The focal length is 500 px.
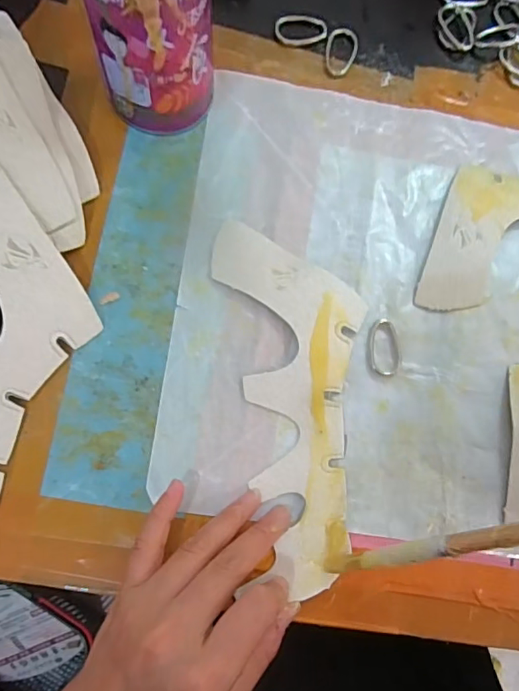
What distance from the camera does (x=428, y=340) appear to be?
305 millimetres

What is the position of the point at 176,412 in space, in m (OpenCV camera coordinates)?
(-0.046, 0.040, 0.284)

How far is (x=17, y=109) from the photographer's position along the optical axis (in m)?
0.29

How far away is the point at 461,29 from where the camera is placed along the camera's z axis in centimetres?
37.8

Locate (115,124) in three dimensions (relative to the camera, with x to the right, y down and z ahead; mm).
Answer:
(-86, -128, 342)

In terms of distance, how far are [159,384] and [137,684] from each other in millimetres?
154

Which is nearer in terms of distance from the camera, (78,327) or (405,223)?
(78,327)

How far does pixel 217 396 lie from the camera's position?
0.29 metres

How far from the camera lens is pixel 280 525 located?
0.838 feet

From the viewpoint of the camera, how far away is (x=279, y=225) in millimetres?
324

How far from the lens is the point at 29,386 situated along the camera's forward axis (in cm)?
28.0

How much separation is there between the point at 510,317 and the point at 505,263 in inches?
1.30

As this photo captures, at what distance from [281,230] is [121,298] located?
0.10 m

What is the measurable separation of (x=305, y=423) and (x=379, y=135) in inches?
7.57

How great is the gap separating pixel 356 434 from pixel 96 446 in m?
0.15

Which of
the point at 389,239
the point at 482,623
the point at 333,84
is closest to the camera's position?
the point at 482,623

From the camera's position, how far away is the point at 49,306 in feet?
0.93

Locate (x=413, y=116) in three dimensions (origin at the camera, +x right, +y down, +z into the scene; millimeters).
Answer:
(100, -141, 355)

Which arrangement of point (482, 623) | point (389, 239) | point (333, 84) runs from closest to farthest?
point (482, 623), point (389, 239), point (333, 84)

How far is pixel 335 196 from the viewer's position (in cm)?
33.3

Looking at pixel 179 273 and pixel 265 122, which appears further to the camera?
pixel 265 122

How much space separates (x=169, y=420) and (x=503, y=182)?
0.838 ft
